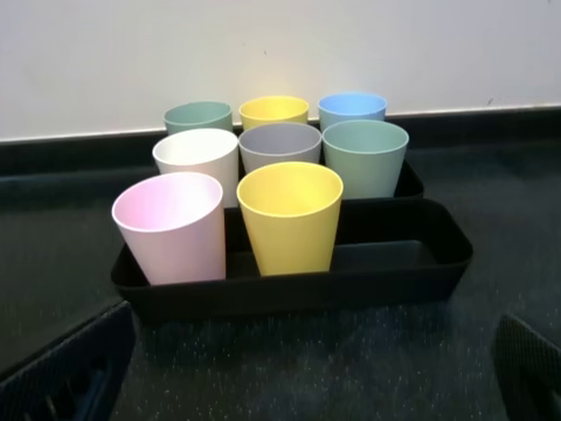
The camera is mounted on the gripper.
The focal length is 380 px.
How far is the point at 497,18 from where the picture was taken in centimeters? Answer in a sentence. That's 45.0 cm.
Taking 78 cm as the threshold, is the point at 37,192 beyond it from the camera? no
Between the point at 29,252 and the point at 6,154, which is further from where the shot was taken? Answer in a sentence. The point at 6,154 lies farther out.
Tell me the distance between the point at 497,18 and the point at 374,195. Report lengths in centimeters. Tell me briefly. Straight line: 30.0 cm.
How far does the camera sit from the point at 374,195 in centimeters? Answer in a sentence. It's roughly 35.4 cm from the lens.
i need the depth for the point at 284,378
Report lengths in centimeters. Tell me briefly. 24.6 cm.
